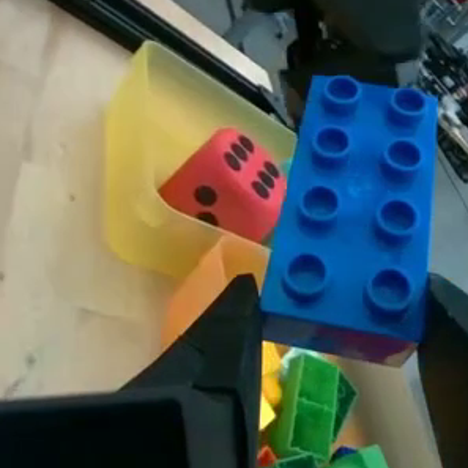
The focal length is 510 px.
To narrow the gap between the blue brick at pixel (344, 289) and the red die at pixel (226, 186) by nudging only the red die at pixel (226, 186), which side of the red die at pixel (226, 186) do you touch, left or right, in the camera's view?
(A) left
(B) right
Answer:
(A)
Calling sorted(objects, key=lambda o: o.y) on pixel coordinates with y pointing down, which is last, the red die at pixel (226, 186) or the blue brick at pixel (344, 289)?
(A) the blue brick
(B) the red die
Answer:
(A)
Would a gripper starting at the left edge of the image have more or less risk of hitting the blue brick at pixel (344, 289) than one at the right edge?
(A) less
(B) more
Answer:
(A)
